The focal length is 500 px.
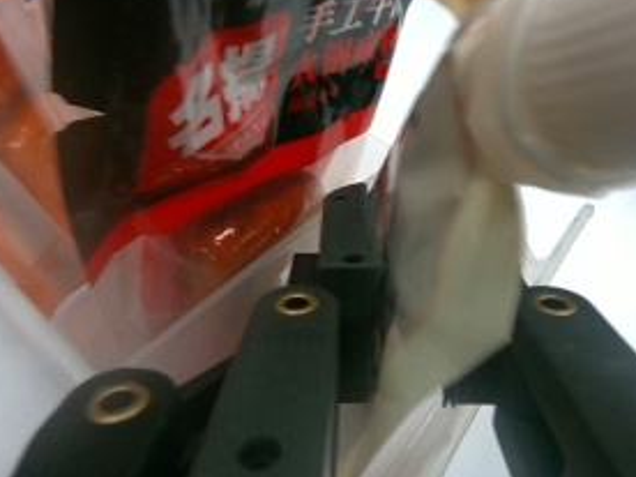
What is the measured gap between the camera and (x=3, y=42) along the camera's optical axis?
0.410ft

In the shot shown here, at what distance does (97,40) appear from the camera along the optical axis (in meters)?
0.071

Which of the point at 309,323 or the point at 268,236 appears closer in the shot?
the point at 309,323

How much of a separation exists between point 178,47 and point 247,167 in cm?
4.6

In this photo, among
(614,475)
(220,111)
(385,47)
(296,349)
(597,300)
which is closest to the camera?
(614,475)

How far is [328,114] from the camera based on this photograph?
138 mm

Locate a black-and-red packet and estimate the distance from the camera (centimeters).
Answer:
(206, 114), 9.7 centimeters

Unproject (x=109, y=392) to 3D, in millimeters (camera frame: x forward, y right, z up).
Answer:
(63, -25, -19)

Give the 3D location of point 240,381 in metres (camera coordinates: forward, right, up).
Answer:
(0.061, -0.009, -0.017)

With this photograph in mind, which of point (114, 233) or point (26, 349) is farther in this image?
point (26, 349)

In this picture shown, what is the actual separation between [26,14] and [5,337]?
0.110 meters

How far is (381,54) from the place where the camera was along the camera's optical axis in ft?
0.471

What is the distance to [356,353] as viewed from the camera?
0.083 metres

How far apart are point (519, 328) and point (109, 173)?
71 mm

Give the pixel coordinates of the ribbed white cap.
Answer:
(609, 70)

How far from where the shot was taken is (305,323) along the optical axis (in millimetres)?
72

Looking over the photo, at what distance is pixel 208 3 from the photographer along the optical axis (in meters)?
0.083

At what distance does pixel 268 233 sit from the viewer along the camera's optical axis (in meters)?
0.147

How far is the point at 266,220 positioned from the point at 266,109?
3.7 cm
